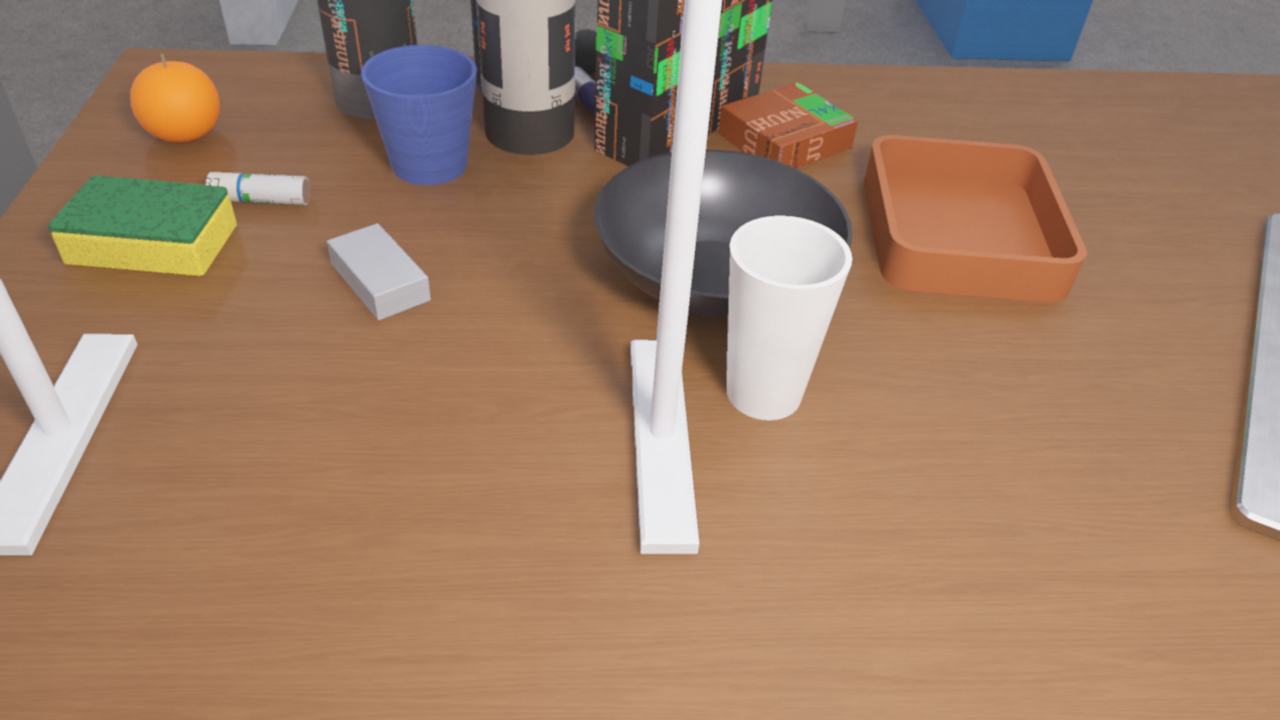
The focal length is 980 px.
point-to-point distance the cup located at (423, 121)–the sponge located at (144, 225) = 203 mm
Euclidean the battery located at (263, 188)–the tray located at (970, 217) = 538 mm
range the spot at pixel (2, 642) to the spot at pixel (485, 88) = 510 mm
the cup located at (423, 121) distance to camera = 723 mm
depth reading for the battery located at (263, 188) = 726 mm
the tray located at (970, 217) depth estimate = 769 mm
Distance (the spot at pixel (530, 701), the spot at pixel (80, 297)) = 423 mm
the spot at pixel (485, 88) or the spot at pixel (648, 366) in front = the spot at pixel (648, 366)
